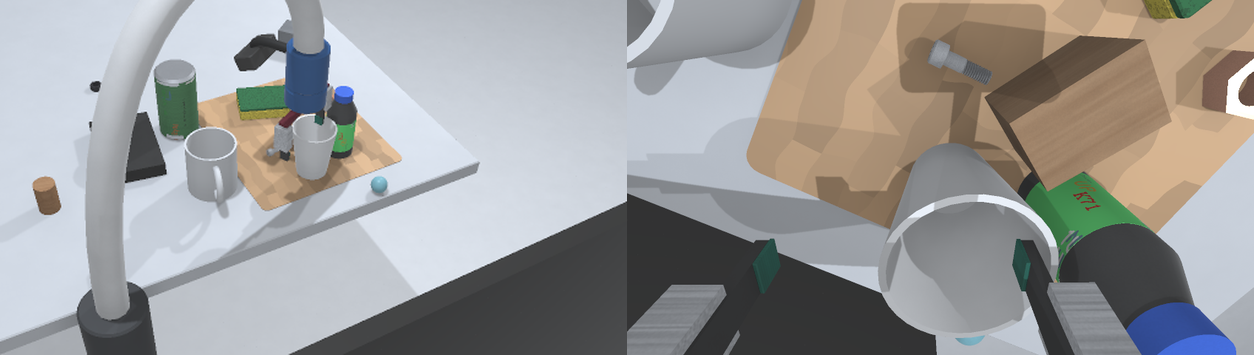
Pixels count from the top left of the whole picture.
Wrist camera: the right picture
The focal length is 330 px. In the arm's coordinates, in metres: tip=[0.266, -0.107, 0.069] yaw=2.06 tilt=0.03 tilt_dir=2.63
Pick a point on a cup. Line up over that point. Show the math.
Cup: at (959, 247)
Spot straight below the gripper: (900, 222)
Gap right in the image: about 0.033 m
Gap up in the image: about -0.030 m
Image right, in the arm's axes = (cos(yaw), sin(yaw)) = (cos(2.06), sin(2.06)) = (-0.470, 0.883)
Image up, in the arm's axes = (-sin(yaw), cos(yaw)) = (-0.883, -0.470)
Move = gap right * image right + gap up * image up = 0.033 * (-0.470, 0.883) + (-0.030) * (-0.883, -0.470) = (0.011, 0.043) m
New position = tip + move = (0.266, -0.107) + (0.011, 0.043) = (0.277, -0.064) m
Length of the move = sqrt(0.011^2 + 0.043^2) = 0.044 m
Already lined up (within 0.02 m)? 0.044 >= 0.02, so no
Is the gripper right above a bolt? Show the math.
Bolt: at (957, 63)
Spot straight below the gripper: (900, 222)
Gap right in the image: about 0.029 m
Gap up in the image: about 0.066 m
Image right, in the arm's axes = (cos(yaw), sin(yaw)) = (cos(2.06), sin(2.06)) = (-0.470, 0.883)
Image up, in the arm's axes = (-sin(yaw), cos(yaw)) = (-0.883, -0.470)
Move = gap right * image right + gap up * image up = 0.029 * (-0.470, 0.883) + 0.066 * (-0.883, -0.470) = (-0.072, -0.005) m
New position = tip + move = (0.266, -0.107) + (-0.072, -0.005) = (0.194, -0.112) m
Length of the move = sqrt((-0.072)^2 + (-0.005)^2) = 0.072 m
Lined up (within 0.02 m)? 0.072 >= 0.02, so no
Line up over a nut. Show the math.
Nut: at (1228, 84)
Spot straight below the gripper: (900, 222)
Gap right in the image: about 0.173 m
Gap up in the image: about 0.060 m
Image right, in the arm's axes = (cos(yaw), sin(yaw)) = (cos(2.06), sin(2.06)) = (-0.470, 0.883)
Image up, in the arm's axes = (-sin(yaw), cos(yaw)) = (-0.883, -0.470)
Move = gap right * image right + gap up * image up = 0.173 * (-0.470, 0.883) + 0.060 * (-0.883, -0.470) = (-0.134, 0.125) m
New position = tip + move = (0.266, -0.107) + (-0.134, 0.125) = (0.132, 0.018) m
Length of the move = sqrt((-0.134)^2 + 0.125^2) = 0.183 m
Already lined up (within 0.02 m)? 0.183 >= 0.02, so no
